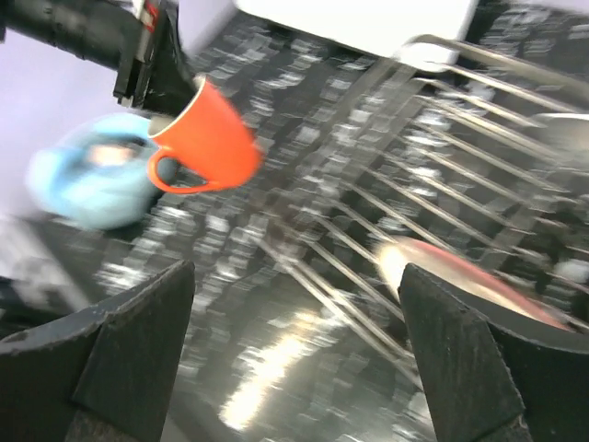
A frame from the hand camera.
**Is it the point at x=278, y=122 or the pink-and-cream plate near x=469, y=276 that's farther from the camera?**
The point at x=278, y=122.

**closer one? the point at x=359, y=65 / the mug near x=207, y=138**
The mug near x=207, y=138.

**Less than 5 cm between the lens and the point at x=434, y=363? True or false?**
False.

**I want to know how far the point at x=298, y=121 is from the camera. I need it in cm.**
Around 56.3 cm.

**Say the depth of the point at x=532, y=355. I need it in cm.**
Around 6.4 cm.

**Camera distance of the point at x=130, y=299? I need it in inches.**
Around 4.0 in.

